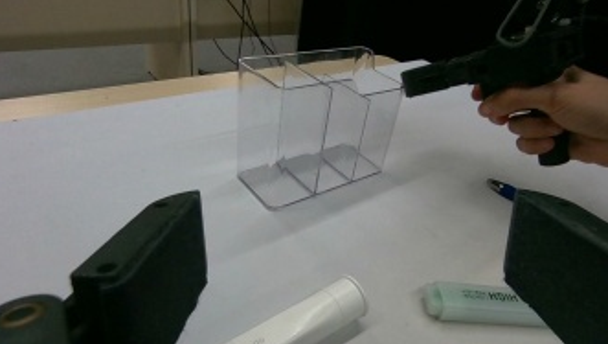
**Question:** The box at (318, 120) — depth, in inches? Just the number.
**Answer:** 11.3

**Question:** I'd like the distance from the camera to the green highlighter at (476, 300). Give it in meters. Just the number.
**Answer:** 0.239

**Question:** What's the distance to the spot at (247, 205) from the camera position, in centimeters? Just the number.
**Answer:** 31.7

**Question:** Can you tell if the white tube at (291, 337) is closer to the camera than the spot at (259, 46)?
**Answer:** Yes

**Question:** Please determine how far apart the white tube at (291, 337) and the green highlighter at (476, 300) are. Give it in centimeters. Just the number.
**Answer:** 12.0

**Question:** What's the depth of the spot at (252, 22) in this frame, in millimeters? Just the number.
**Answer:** 1832

